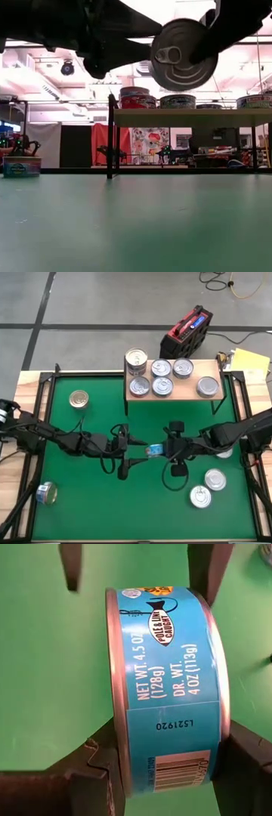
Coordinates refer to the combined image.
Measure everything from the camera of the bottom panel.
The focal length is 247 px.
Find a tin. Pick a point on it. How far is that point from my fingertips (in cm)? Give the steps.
Where the fingertips would meet: at (172, 719), depth ≈ 10.9 cm
Tin: at (166, 688), depth ≈ 6.7 cm
Ahead = object depth - fingertip depth = 6.7 - 10.9 = -4.2 cm
Right of the fingertips ≈ -0.6 cm
Down from the fingertips ≈ -1.6 cm
Total distance = √(ahead² + right² + down²) = √((-4.2)² + (-0.6)² + (-1.6)²) = 4.5 cm
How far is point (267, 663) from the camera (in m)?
0.340
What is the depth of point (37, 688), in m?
0.254
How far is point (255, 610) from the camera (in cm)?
37.3
